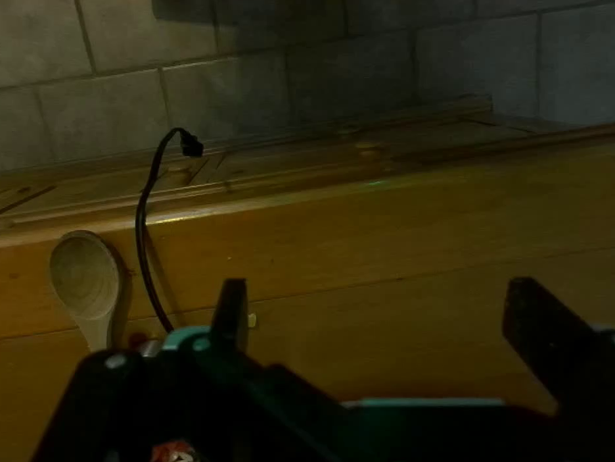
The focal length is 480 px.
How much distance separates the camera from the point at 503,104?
0.775 metres

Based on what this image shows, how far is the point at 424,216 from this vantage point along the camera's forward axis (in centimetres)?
39.4

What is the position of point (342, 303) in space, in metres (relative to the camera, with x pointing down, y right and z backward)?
(0.062, 0.030, -0.412)

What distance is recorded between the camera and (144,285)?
396mm

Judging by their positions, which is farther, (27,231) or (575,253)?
(575,253)

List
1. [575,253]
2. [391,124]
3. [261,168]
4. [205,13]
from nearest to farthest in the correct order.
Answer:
[575,253], [261,168], [391,124], [205,13]

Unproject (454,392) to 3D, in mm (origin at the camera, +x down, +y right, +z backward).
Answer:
(148, 134, -447)

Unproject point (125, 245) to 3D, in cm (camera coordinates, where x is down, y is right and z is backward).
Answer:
(1.2, -14.7, -38.5)

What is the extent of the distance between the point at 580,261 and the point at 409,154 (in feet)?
0.563

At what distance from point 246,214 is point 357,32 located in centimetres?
46.3

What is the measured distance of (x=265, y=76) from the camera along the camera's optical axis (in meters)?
0.735

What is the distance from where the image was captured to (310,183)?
407mm

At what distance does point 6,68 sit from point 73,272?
498 mm

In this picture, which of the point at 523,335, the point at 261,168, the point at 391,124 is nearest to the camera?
the point at 523,335

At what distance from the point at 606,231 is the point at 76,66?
71.0 centimetres

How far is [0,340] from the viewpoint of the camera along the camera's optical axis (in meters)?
0.400

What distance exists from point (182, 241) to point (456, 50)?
0.563 meters

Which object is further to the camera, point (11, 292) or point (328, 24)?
point (328, 24)

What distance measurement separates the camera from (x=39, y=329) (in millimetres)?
399

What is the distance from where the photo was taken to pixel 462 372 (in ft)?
1.446

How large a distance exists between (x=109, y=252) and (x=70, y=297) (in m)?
0.048

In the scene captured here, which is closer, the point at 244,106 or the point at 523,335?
the point at 523,335

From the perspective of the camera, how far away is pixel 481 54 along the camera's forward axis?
75.1cm
